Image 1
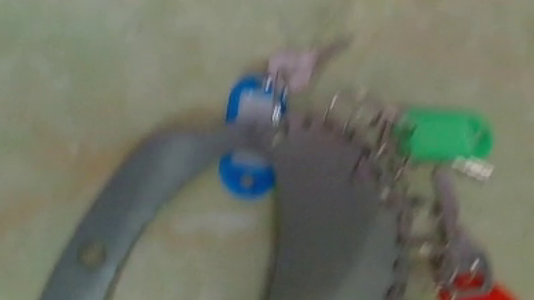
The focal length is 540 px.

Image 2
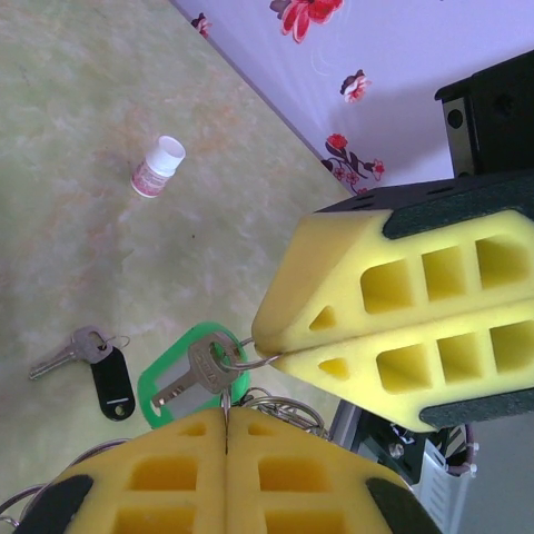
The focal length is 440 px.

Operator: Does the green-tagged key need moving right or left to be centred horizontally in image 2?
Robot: right
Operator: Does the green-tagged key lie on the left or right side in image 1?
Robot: right
